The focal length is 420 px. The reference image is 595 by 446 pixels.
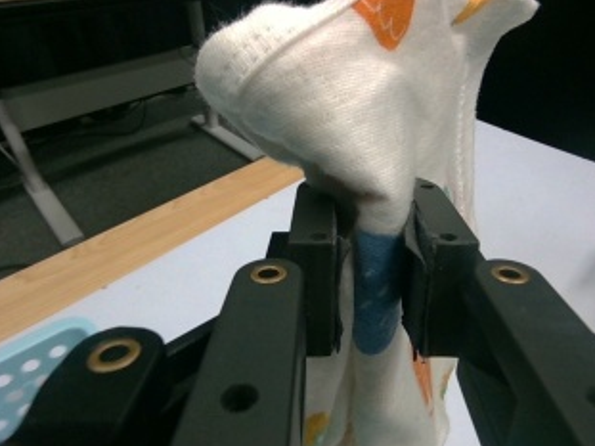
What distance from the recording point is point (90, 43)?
76.40 inches

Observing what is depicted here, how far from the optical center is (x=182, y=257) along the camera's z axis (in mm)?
440

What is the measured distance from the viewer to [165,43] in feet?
6.939

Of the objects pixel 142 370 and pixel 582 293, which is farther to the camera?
pixel 582 293

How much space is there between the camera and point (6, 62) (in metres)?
1.772

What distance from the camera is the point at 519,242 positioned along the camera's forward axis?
45.0 cm

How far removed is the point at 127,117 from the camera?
219.9 centimetres

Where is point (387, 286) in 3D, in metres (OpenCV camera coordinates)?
(0.021, 0.015, 0.096)

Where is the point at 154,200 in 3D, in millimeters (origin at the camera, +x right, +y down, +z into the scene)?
(-550, -89, 1666)

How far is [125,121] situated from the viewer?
85.54 inches

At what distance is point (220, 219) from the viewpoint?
0.512 m

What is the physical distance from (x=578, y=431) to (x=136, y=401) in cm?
5.3

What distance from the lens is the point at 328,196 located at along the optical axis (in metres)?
0.098

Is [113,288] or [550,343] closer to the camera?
[550,343]

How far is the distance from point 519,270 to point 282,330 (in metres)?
0.045

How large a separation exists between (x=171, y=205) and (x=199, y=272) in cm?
14.6

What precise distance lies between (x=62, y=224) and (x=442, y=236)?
167.9 cm

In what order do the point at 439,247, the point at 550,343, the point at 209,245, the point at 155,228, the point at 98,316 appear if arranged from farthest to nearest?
the point at 155,228
the point at 209,245
the point at 98,316
the point at 439,247
the point at 550,343

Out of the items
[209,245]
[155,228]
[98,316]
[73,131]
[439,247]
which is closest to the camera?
[439,247]

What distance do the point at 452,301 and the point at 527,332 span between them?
0.076ft

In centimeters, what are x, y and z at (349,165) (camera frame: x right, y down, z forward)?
(1.0, -1.1, 8.2)

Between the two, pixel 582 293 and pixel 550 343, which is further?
pixel 582 293

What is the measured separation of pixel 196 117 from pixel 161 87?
0.336 meters
